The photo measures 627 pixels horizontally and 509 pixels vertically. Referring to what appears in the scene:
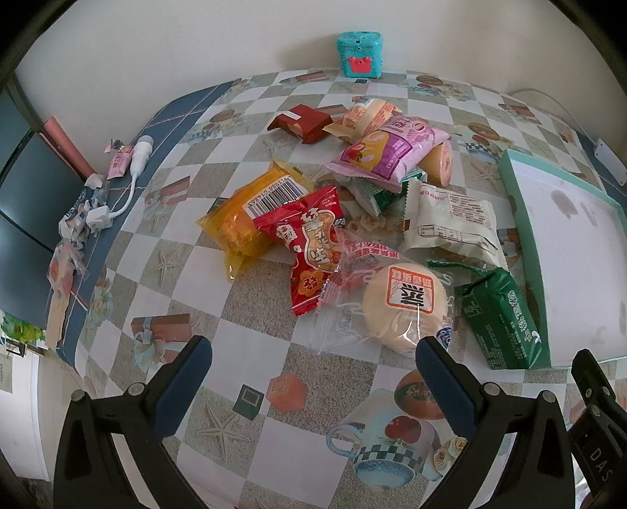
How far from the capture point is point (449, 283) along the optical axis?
0.514 feet

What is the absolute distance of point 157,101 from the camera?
1.642ft

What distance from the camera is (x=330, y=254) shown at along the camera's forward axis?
0.159 m

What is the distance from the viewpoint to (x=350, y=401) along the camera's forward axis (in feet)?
0.485

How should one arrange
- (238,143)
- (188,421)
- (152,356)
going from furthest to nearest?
(238,143), (152,356), (188,421)

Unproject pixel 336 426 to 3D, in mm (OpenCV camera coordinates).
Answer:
(17, 109, 141)

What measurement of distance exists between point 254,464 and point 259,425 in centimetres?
3.6

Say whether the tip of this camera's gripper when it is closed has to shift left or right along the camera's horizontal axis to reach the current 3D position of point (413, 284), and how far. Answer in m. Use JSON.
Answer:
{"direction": "right", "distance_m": 0.057}

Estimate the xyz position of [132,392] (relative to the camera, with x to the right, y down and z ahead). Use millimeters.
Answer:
(-62, 42, 57)

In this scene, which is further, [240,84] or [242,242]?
[240,84]

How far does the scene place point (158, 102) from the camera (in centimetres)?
50.3

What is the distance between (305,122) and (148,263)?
0.247m

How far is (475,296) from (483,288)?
1.1cm

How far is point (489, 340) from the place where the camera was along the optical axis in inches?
5.12

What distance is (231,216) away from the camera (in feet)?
0.577

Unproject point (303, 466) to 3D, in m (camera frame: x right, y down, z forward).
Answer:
(-0.006, 0.142, 0.131)

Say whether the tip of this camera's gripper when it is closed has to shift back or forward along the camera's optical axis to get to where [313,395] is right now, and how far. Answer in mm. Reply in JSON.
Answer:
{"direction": "forward", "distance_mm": 23}

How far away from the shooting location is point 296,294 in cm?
16.9

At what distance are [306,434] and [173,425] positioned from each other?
11.2 cm

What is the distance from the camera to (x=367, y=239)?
0.197m

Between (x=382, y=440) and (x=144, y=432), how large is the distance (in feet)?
0.489

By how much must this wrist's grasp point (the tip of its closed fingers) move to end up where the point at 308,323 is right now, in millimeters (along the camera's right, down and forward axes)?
(-2, 5, 46)

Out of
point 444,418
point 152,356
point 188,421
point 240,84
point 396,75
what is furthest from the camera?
point 240,84

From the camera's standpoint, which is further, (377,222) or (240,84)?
(240,84)

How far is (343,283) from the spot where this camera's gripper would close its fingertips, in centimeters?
3.4

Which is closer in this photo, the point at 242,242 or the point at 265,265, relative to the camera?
the point at 242,242

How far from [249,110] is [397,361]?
414mm
